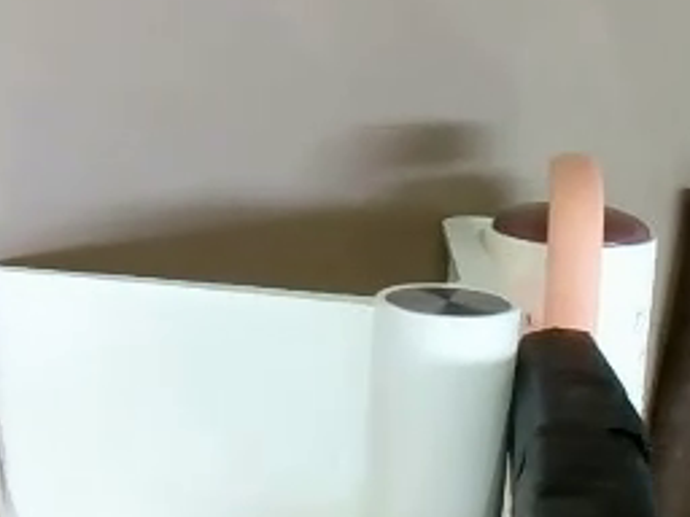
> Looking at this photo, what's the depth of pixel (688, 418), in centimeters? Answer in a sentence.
Pixel (688, 418) lies at roughly 33.9 centimeters from the camera.
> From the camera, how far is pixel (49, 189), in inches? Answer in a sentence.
Relative to the camera, pixel (49, 189) sits at a depth of 8.1 inches.
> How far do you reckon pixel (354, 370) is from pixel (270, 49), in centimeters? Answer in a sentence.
Pixel (354, 370) and pixel (270, 49) are 8.7 centimeters apart.
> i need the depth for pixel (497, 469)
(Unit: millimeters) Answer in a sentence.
From the lens, pixel (497, 469) is about 169 millimeters away.
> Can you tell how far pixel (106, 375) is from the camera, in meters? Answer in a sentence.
Measured from the camera, pixel (106, 375) is 0.195 meters away.
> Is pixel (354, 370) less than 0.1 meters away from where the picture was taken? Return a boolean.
false
